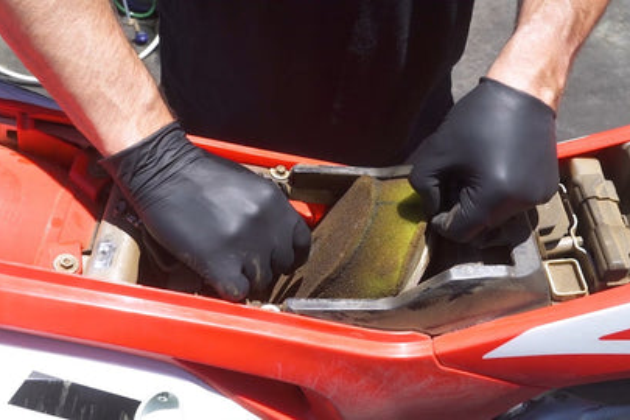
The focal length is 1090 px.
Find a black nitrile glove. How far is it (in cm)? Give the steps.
Pixel: (210, 212)
Edges: (122, 151), (291, 269)
Span in pixels = sqrt((291 - 122)^2 + (269 - 151)^2) = 206 px
Real span: about 17.0 cm
Distance from the camera = focal length * real span / span in pixels = 1090 * 17.0 / 206 = 90.0 cm
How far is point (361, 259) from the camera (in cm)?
89.7
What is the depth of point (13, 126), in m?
0.97
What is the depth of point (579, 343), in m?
0.86
